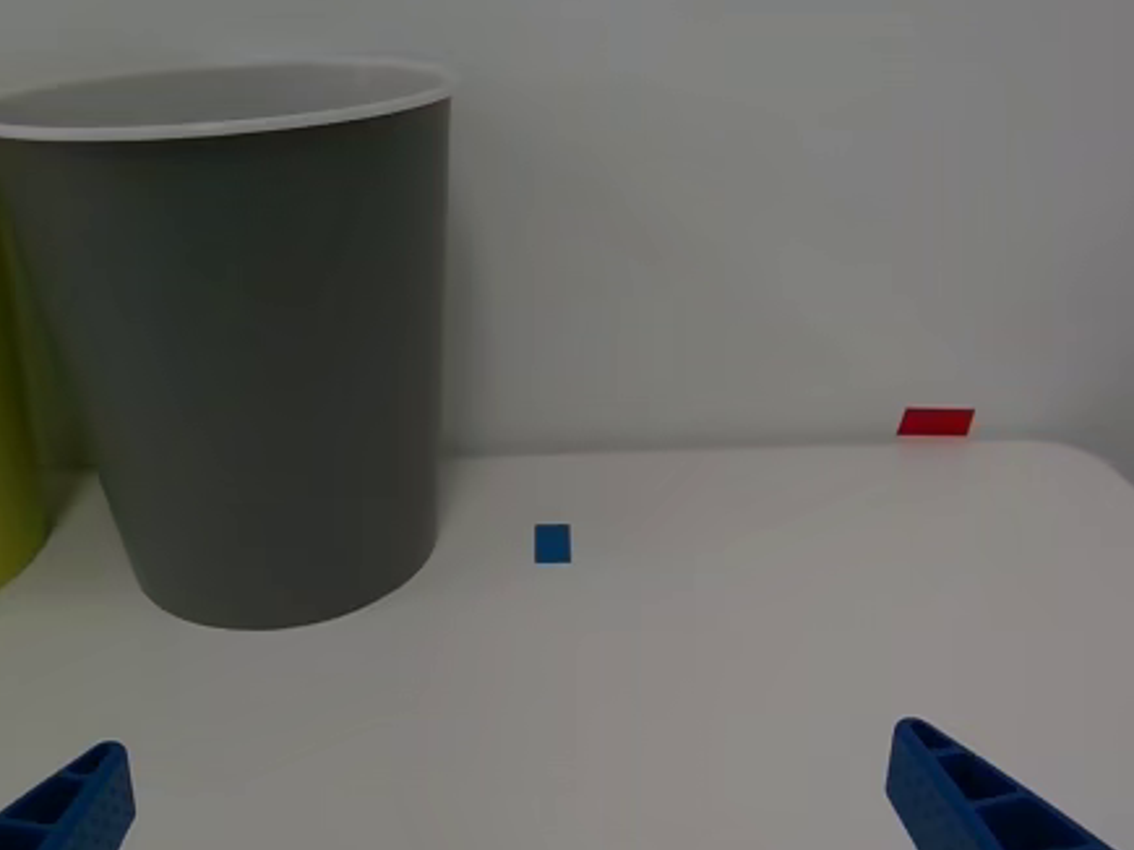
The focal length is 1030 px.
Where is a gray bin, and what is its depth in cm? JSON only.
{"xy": [248, 322], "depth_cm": 39.3}
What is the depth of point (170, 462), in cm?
42.9
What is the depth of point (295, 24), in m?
0.517
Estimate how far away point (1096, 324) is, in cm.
59.5
